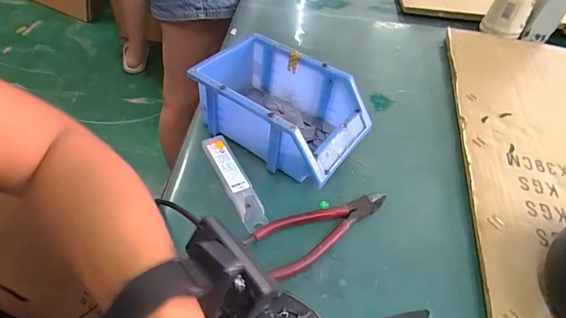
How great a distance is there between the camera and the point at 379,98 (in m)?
0.504

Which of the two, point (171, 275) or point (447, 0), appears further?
point (447, 0)

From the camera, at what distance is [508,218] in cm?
37.8

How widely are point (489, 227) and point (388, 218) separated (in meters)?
0.099

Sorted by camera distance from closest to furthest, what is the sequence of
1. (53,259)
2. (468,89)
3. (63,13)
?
(468,89)
(53,259)
(63,13)

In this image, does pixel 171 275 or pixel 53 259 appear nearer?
pixel 171 275

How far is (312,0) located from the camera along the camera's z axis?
2.270 ft

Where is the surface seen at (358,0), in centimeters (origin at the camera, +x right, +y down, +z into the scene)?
(14.6, -30.6, 70.2)

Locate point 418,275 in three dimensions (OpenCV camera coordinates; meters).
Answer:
(0.122, 0.105, 0.334)

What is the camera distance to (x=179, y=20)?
2.237 ft

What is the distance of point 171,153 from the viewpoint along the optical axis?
3.116ft

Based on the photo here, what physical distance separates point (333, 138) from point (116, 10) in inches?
66.90

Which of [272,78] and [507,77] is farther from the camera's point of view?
[507,77]

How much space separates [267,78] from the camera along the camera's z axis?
47.5 centimetres

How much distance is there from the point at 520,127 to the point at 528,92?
0.076 metres

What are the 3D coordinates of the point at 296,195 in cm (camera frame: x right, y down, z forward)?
(1.4, 3.8, 38.8)

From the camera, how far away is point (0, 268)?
55.6 centimetres

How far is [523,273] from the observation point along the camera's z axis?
1.098 ft

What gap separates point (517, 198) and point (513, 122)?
0.414 ft

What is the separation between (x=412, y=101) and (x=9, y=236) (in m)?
0.642

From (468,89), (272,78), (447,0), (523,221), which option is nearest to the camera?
(523,221)

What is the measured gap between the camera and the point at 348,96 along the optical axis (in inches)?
16.51

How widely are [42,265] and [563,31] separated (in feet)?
3.282
